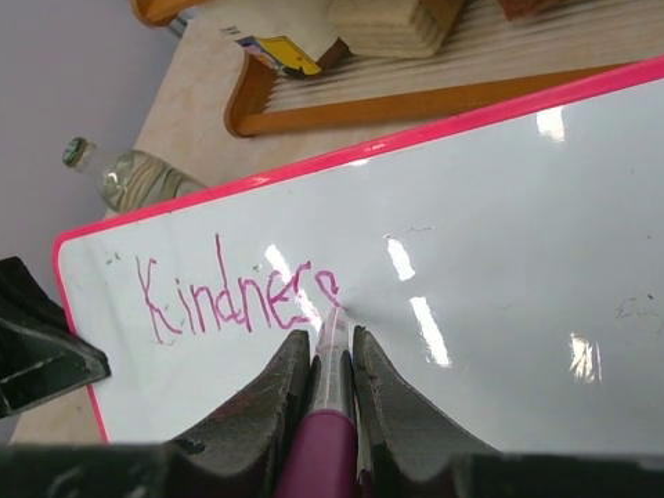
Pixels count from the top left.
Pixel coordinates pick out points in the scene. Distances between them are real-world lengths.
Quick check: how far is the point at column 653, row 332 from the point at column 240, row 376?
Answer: 18.4 cm
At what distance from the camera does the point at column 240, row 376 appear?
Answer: Roughly 26.6 cm.
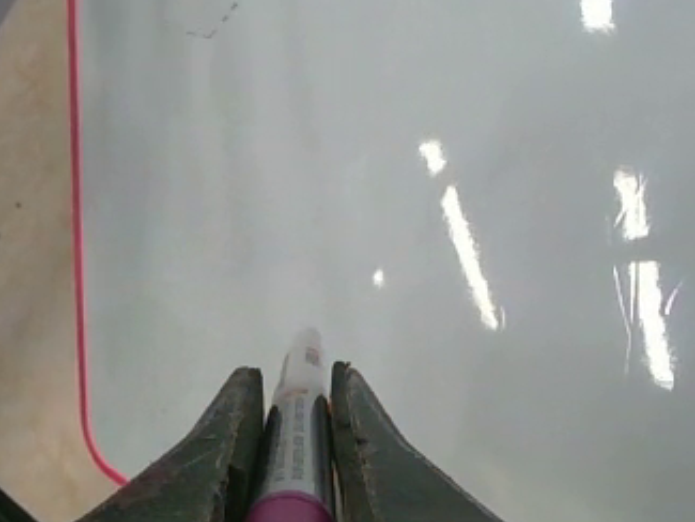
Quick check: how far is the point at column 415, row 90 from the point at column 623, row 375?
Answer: 10.1 cm
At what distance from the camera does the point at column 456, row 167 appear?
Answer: Roughly 24.8 cm.
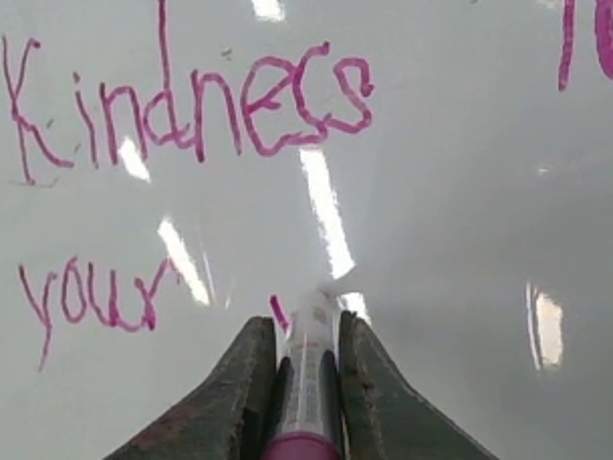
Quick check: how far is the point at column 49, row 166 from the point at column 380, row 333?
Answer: 12.9 cm
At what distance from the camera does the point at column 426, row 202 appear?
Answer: Roughly 19.7 cm.
